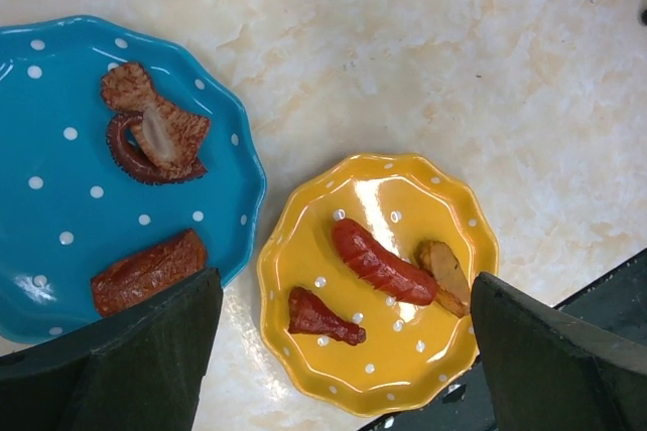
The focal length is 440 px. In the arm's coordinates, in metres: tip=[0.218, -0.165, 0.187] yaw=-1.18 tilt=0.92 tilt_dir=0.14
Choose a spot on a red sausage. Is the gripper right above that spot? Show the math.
Red sausage: at (395, 277)
Going straight down, the gripper lands at: (270, 256)
Gap right in the image ≈ 0.085 m
Gap up in the image ≈ -0.016 m
Image right, in the arm's axes = (cos(yaw), sin(yaw)) = (cos(-1.18), sin(-1.18)) = (0.381, -0.925)
Image up, in the arm's axes = (-sin(yaw), cos(yaw)) = (0.925, 0.381)
Move = gap right × image right + gap up × image up = 0.085 × (0.381, -0.925) + (-0.016) × (0.925, 0.381) = (0.018, -0.085) m
Target = tip + move = (0.218, -0.165) + (0.018, -0.085) = (0.236, -0.250) m
Distance to move = √(0.018² + (-0.085)²) = 0.087 m
Lined up (within 0.02 m)? 0.087 ≥ 0.02, so no
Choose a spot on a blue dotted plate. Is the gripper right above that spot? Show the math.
Blue dotted plate: at (30, 211)
Going straight down, the gripper lands at: (270, 256)
Gap right in the image ≈ -0.143 m
Gap up in the image ≈ 0.028 m
Image right, in the arm's axes = (cos(yaw), sin(yaw)) = (cos(-1.18), sin(-1.18)) = (0.381, -0.925)
Image up, in the arm's axes = (-sin(yaw), cos(yaw)) = (0.925, 0.381)
Move = gap right × image right + gap up × image up = -0.143 × (0.381, -0.925) + 0.028 × (0.925, 0.381) = (-0.029, 0.143) m
Target = tip + move = (0.218, -0.165) + (-0.029, 0.143) = (0.189, -0.022) m
Distance to move = √((-0.029)² + 0.143²) = 0.146 m
Lined up (within 0.02 m)? 0.146 ≥ 0.02, so no
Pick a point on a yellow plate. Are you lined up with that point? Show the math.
Yellow plate: at (383, 377)
Going straight down, the gripper lands at: (270, 256)
Gap right in the image ≈ 0.091 m
Gap up in the image ≈ -0.097 m
Image right, in the arm's axes = (cos(yaw), sin(yaw)) = (cos(-1.18), sin(-1.18)) = (0.381, -0.925)
Image up, in the arm's axes = (-sin(yaw), cos(yaw)) = (0.925, 0.381)
Move = gap right × image right + gap up × image up = 0.091 × (0.381, -0.925) + (-0.097) × (0.925, 0.381) = (-0.055, -0.121) m
Target = tip + move = (0.218, -0.165) + (-0.055, -0.121) = (0.163, -0.286) m
Distance to move = √((-0.055)² + (-0.121)²) = 0.133 m
Lined up (within 0.02 m)? 0.133 ≥ 0.02, so no
